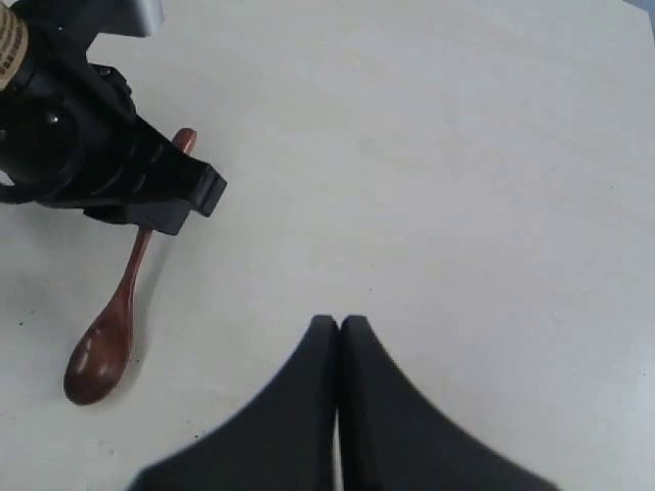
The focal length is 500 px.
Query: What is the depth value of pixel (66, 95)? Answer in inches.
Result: 8.5 in
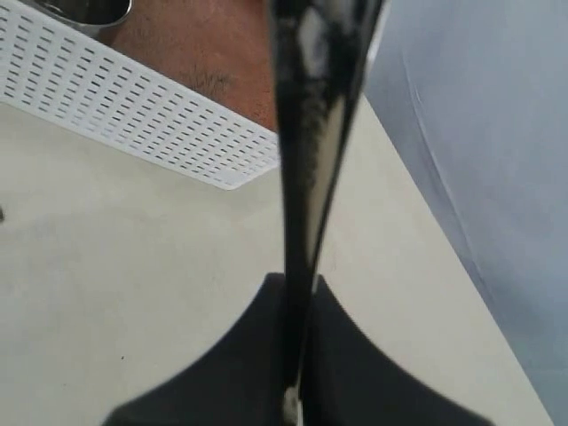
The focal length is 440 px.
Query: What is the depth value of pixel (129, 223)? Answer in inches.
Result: 11.5 in
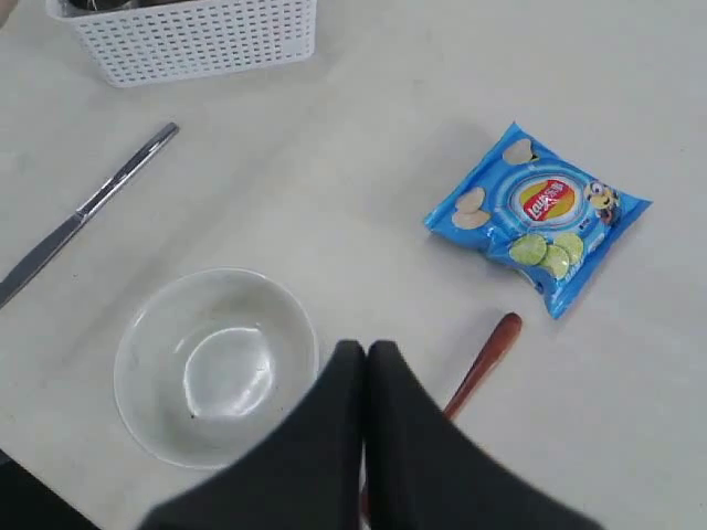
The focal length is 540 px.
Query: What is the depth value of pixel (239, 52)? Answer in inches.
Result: 19.5 in
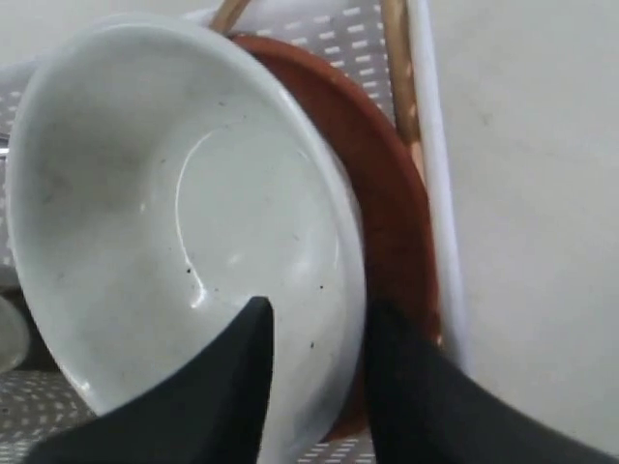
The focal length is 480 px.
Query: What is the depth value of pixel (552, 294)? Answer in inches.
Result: 6.9 in
